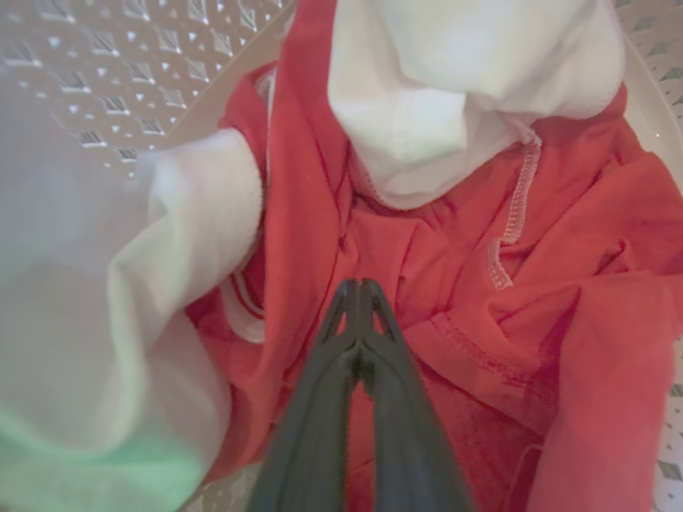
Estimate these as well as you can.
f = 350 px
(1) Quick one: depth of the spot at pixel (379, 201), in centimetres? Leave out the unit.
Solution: 11.4
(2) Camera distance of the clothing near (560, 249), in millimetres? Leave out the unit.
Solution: 124
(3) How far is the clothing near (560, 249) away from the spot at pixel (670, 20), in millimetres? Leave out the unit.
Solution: 110
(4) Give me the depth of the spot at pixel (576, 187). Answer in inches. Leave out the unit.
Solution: 5.0
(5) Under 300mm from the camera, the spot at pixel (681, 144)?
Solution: yes
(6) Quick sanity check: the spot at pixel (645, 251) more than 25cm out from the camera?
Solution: no
